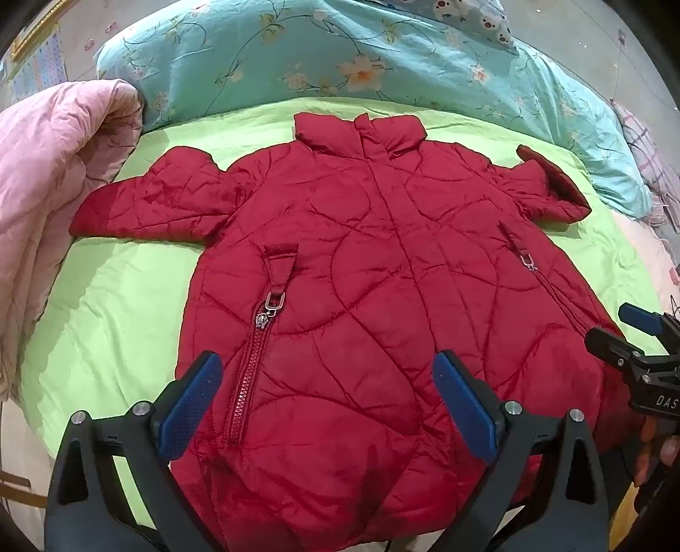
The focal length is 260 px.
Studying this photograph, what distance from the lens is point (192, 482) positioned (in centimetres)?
14.0

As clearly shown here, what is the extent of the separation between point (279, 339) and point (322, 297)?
5.7 cm

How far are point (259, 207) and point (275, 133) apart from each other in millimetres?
271

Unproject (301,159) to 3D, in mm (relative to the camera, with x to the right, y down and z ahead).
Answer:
(-43, -195, 401)

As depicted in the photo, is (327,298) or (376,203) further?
(376,203)

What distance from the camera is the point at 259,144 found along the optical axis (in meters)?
0.470

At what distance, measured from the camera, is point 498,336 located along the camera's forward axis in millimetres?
208

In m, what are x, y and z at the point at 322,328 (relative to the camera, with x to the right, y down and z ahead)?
(-0.004, 0.045, 0.231)

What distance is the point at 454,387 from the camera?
8.2 centimetres

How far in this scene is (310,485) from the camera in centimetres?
14.7

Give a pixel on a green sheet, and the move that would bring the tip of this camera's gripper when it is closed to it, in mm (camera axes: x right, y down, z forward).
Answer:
[106, 306], offset (-309, 5, 137)

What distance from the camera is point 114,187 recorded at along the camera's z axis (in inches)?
14.54

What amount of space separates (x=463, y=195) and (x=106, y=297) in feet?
1.808

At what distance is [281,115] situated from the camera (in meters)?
0.509

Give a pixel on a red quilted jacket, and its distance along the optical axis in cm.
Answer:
(361,263), 27.2 cm

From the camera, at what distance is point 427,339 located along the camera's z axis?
0.729 feet

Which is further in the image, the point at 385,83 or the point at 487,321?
the point at 385,83

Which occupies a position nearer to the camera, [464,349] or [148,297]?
[464,349]

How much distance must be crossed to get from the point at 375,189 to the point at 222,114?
45.0 cm

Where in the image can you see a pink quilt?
[47, 178]
